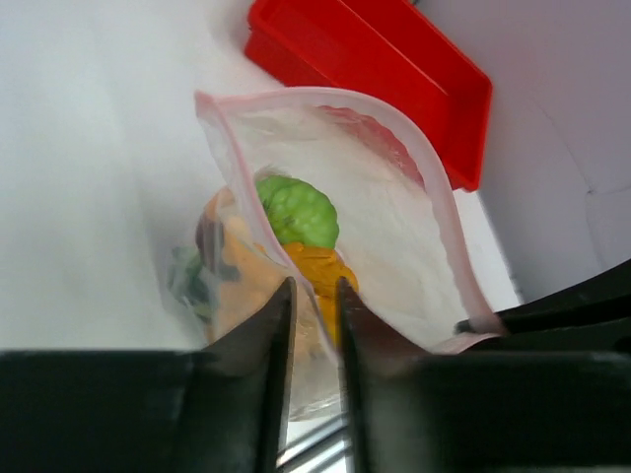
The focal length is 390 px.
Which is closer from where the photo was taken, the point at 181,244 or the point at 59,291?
the point at 59,291

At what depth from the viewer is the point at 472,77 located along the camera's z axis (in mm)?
756

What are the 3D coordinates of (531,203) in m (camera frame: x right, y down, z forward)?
(0.422, -0.072, 0.758)

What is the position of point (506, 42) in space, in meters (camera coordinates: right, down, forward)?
(0.361, -0.379, 0.735)

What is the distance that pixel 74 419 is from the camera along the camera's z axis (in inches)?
1.23

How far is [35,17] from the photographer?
425mm

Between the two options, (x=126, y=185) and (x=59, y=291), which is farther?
(x=126, y=185)

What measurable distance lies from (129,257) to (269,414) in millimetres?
368

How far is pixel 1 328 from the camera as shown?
1.101 ft

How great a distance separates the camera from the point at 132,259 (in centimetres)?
40.6

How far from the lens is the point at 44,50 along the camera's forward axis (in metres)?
0.420

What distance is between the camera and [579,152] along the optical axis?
674mm

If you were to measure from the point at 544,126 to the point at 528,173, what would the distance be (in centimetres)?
9.1

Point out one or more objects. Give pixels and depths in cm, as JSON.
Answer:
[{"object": "tray", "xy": [395, 68], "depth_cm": 73.5}]

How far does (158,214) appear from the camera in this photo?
1.422 ft

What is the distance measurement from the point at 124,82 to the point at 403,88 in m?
0.490

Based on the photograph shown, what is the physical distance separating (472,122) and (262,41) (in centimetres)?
42.8

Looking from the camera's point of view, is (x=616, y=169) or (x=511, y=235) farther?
(x=511, y=235)
